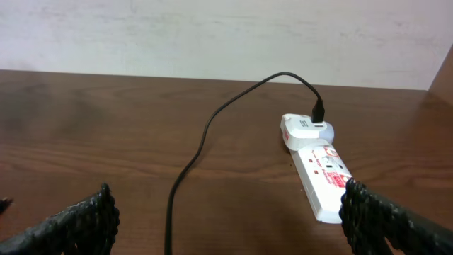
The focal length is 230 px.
Would a rule saying the gripper must be to the right of the plug at x=319, y=112, in the camera's view, be satisfied?
No.

Which way should the gripper drift, right or left, to steer clear of the plug at x=319, y=112?
Left.

